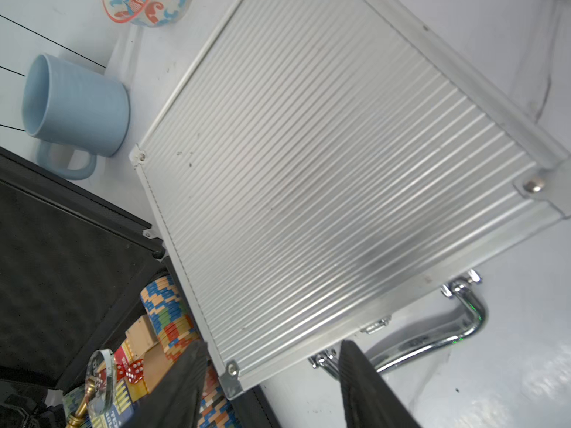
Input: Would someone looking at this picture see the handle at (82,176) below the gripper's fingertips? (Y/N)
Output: N.
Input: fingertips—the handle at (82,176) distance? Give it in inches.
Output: 15.0 inches in a straight line.
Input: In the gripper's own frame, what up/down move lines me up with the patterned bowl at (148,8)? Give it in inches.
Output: It's 5.8 inches up in the gripper's frame.
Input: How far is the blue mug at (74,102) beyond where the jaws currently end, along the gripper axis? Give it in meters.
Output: Approximately 0.244 meters.
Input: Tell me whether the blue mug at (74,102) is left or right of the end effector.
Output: Left, that's it.
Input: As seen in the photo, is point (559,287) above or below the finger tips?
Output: In the photo, point (559,287) is above the finger tips.
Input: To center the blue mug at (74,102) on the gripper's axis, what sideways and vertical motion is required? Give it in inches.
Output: You'd move 9.2 inches left and 2.6 inches up.
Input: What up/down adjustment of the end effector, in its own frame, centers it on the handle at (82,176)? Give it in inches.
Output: Go 1.0 inches down.
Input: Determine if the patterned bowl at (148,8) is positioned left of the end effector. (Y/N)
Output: Y
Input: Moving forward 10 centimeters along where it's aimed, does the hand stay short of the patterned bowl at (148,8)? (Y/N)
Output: Y
